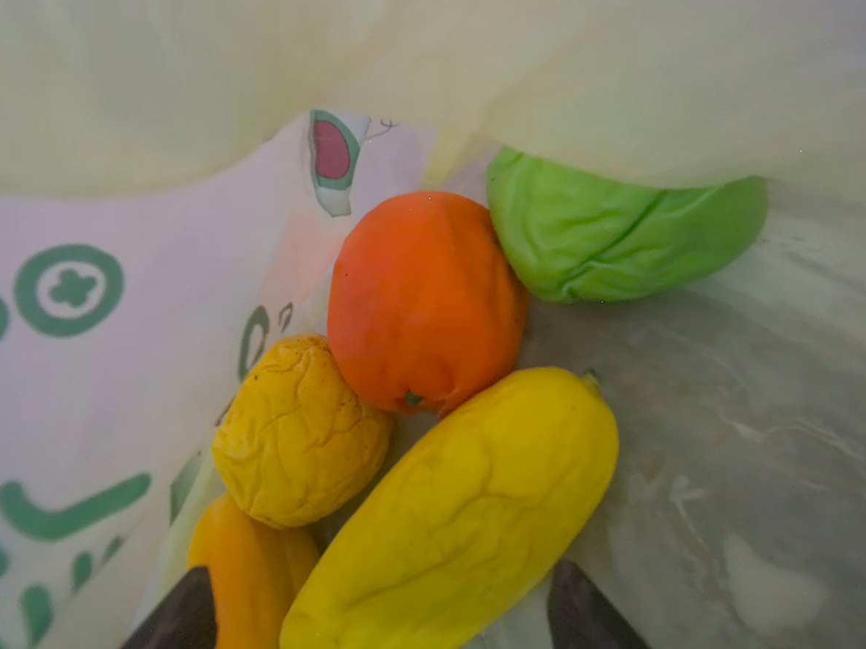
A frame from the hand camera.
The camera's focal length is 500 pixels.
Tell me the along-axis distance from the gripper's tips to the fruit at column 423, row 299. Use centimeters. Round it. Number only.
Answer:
7
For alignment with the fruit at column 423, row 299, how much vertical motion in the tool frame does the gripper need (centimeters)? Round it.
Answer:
2 up
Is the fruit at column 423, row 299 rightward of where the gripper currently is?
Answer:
Yes.
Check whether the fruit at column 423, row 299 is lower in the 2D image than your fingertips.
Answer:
No.
